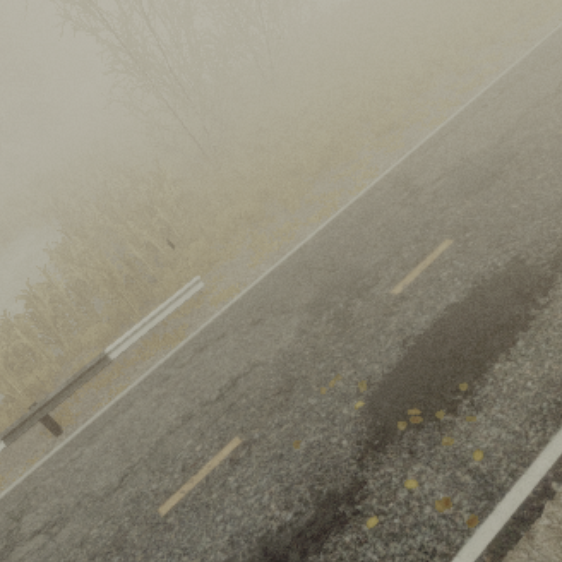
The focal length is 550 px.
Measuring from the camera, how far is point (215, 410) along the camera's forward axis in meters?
8.92

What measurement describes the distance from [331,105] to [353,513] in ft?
55.4

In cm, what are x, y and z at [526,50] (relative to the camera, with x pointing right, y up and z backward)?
(693, 643, -1619)

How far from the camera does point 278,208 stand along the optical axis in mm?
15238

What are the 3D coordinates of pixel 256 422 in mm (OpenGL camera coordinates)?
(-386, -2186, -8235)

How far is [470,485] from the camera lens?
6.04 meters

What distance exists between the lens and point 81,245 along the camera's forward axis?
55.0 feet

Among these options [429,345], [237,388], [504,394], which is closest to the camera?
[504,394]

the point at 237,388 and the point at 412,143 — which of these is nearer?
the point at 237,388

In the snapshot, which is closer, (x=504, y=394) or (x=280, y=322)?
(x=504, y=394)

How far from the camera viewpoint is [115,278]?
42.5ft

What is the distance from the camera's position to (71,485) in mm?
9025

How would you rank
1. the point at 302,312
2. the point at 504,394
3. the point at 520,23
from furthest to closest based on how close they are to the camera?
the point at 520,23
the point at 302,312
the point at 504,394

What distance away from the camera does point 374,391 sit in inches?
304

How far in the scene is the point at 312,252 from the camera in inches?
469

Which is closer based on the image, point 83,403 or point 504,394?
point 504,394

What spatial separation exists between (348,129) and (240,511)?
13.2 m

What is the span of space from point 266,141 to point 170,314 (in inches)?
387

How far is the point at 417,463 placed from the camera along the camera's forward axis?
6522 mm

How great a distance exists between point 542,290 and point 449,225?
2.67 meters

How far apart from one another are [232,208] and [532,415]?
11399 mm

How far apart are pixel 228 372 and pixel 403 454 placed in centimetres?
385

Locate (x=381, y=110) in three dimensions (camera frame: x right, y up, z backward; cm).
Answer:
(314, 530, -1784)
